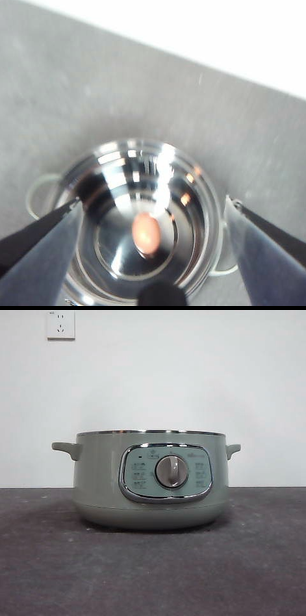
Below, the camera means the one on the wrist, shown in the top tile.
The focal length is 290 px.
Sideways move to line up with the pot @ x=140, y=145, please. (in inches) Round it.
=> Roughly 1 inch left.
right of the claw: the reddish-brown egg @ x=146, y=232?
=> no
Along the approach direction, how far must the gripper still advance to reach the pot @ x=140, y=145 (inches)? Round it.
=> Estimated 12 inches.
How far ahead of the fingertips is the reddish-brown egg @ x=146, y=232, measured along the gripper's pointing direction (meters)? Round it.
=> 0.26 meters in the pointing direction.
